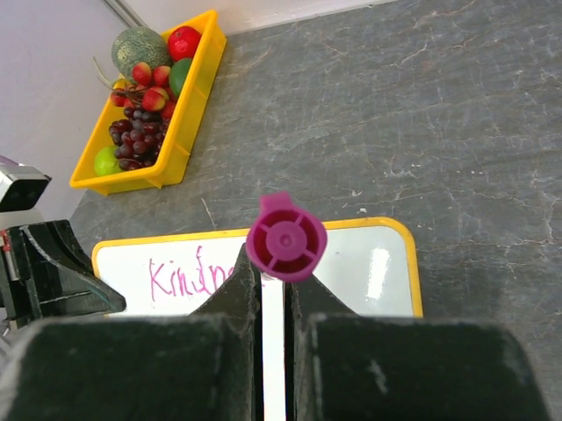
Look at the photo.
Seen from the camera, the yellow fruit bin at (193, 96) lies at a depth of 59.2 cm.
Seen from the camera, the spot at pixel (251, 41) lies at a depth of 65.5 cm.
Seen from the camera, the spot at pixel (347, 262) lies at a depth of 23.4 cm.
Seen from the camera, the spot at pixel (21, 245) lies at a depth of 32.1 cm.
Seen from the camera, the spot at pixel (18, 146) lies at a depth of 65.4 cm.
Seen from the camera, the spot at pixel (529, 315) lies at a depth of 27.3 cm.
